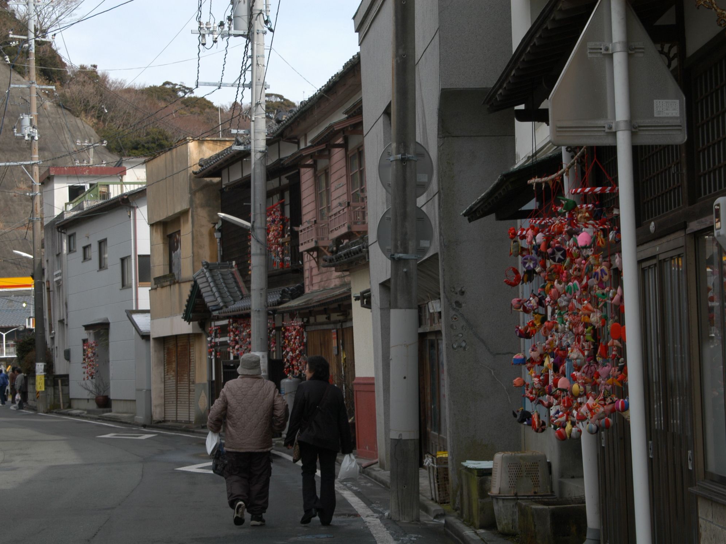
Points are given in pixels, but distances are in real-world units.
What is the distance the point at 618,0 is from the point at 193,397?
27.4 metres

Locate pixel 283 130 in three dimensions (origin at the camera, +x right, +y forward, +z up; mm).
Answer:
(-1985, 23180, 3538)

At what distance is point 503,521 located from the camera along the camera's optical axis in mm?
8330

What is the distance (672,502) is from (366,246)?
11.1 metres

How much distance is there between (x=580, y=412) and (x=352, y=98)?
15254 mm

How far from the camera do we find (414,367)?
9703mm

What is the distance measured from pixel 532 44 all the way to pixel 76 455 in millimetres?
14548

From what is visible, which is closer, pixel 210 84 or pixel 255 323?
pixel 255 323

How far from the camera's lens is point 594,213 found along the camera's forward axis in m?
6.47

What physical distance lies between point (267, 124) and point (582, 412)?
88.1 feet

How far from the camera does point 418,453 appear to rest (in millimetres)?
9671

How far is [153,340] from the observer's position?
33420 millimetres

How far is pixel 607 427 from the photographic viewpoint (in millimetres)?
5825

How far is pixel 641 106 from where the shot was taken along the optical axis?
4570mm

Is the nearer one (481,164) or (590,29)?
(590,29)

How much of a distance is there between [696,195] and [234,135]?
2850 centimetres

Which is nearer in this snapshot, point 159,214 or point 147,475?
point 147,475

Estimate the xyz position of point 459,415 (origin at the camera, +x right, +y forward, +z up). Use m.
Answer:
(1.13, 10.85, -1.68)

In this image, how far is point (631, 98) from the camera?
4.56 m

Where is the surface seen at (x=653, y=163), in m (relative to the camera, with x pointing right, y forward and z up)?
(2.01, 6.37, 0.75)

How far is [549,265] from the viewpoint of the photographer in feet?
21.4

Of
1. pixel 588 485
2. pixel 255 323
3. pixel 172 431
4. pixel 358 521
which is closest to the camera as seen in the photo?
pixel 588 485

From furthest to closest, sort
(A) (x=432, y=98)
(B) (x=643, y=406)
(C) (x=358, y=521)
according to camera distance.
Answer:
(A) (x=432, y=98) → (C) (x=358, y=521) → (B) (x=643, y=406)
